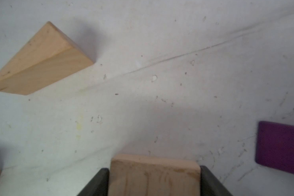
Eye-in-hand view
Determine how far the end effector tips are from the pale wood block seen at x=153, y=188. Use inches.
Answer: About 0.5 in straight-line.
